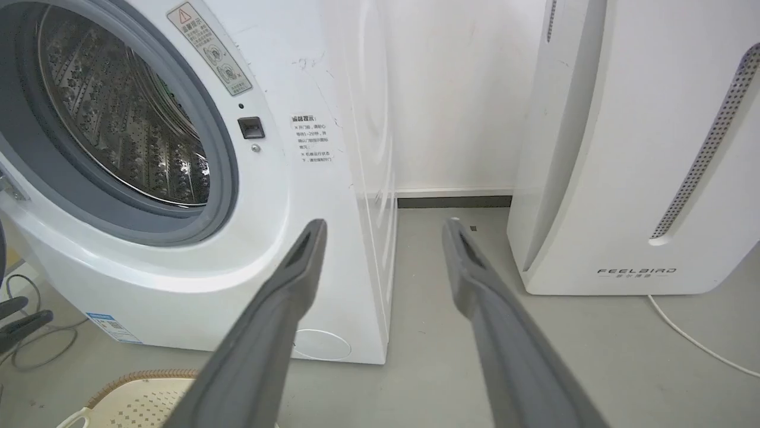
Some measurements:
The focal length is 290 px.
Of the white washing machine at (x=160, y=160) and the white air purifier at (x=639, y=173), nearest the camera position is the white air purifier.
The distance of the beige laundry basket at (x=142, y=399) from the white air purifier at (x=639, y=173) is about 33.5 inches.
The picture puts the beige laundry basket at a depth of 17.9 inches.
